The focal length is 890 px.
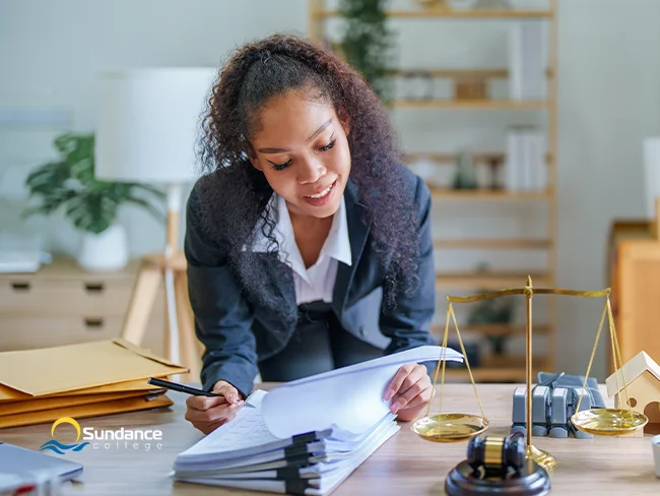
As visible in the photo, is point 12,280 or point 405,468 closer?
point 405,468

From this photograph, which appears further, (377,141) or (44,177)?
(44,177)

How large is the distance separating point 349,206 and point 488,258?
231 cm

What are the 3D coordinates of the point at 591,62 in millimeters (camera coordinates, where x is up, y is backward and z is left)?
(786, -3793, -1109)

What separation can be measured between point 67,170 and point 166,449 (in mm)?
2454

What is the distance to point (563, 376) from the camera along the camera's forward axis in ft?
4.83

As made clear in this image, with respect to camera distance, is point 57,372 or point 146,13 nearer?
point 57,372

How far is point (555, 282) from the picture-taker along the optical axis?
12.6 ft

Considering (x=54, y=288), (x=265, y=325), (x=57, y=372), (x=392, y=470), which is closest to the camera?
(x=392, y=470)

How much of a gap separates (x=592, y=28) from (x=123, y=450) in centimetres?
310

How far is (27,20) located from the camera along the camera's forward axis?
3.84 metres

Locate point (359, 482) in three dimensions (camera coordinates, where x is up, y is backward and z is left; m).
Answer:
(-0.30, -1.14, -0.04)

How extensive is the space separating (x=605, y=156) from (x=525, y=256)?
545 mm

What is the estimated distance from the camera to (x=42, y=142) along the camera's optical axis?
3.86 m

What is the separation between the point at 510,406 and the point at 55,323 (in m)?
2.42

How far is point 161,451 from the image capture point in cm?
128

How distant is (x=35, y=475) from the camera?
1118mm

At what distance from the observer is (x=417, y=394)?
137cm

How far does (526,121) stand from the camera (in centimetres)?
382

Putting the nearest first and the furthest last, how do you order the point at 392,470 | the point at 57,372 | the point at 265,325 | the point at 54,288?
the point at 392,470
the point at 57,372
the point at 265,325
the point at 54,288

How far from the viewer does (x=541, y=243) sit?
3.69 metres

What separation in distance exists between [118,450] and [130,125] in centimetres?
152

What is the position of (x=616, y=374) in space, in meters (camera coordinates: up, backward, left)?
(-0.19, -1.36, -0.44)
